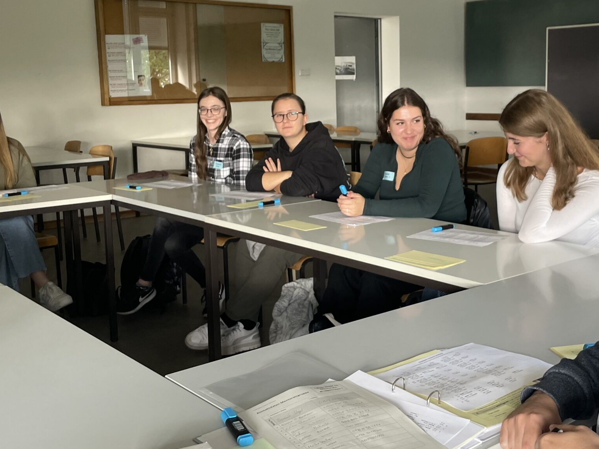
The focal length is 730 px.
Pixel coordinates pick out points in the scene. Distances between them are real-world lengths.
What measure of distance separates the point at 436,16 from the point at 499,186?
274 inches

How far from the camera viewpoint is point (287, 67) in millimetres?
7919

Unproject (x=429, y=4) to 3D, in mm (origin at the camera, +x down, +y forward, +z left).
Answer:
(-2820, 9026, -1657)

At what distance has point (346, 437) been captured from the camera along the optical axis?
111 cm

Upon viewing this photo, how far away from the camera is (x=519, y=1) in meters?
8.59

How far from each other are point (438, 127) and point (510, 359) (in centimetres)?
199

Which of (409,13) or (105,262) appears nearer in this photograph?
(105,262)

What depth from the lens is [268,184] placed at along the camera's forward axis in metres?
3.70

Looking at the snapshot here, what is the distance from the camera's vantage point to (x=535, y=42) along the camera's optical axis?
27.9 feet

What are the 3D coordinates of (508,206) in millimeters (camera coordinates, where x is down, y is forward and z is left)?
(-69, 2707, -796)

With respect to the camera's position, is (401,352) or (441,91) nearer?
(401,352)

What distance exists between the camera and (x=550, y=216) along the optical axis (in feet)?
7.82

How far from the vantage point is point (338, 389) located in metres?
1.28

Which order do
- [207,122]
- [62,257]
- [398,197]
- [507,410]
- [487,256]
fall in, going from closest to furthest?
[507,410] < [487,256] < [398,197] < [207,122] < [62,257]

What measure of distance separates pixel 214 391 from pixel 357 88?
792 cm

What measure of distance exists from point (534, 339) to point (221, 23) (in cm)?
639

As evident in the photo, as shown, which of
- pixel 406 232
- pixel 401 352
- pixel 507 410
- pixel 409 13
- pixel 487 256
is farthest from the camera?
pixel 409 13

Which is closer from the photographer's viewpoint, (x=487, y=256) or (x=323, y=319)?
(x=487, y=256)

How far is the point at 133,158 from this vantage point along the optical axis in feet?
23.3

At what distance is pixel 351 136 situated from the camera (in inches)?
281

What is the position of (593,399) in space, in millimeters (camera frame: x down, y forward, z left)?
(290, 1176, -486)

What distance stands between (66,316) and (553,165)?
105 inches

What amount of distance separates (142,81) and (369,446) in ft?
20.9
